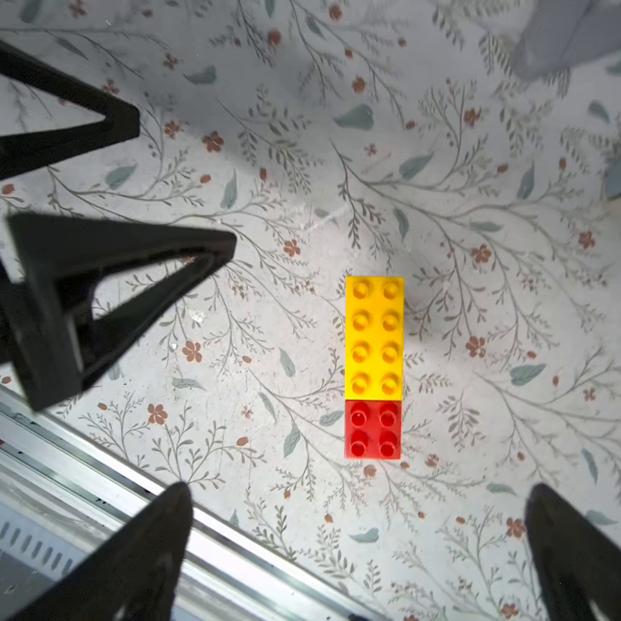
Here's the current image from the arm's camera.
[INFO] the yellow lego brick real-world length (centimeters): 6.3
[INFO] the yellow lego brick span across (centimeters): 3.1
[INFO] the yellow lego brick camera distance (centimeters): 18.7
